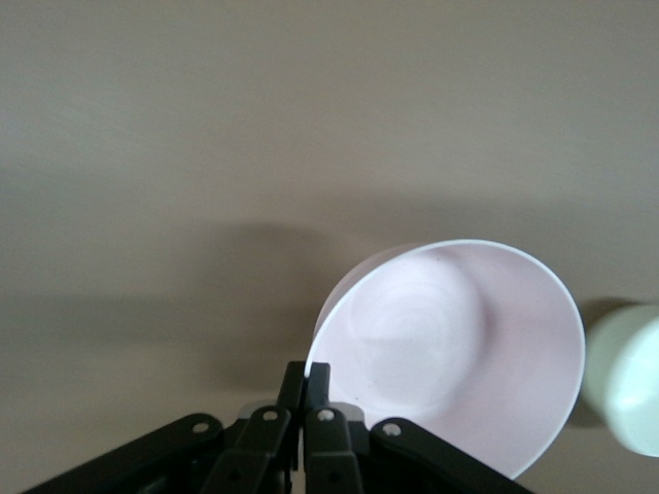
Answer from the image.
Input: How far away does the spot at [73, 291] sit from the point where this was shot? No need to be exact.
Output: about 25 centimetres
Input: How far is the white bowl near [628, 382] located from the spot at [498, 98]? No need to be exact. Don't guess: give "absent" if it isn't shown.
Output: about 22 centimetres
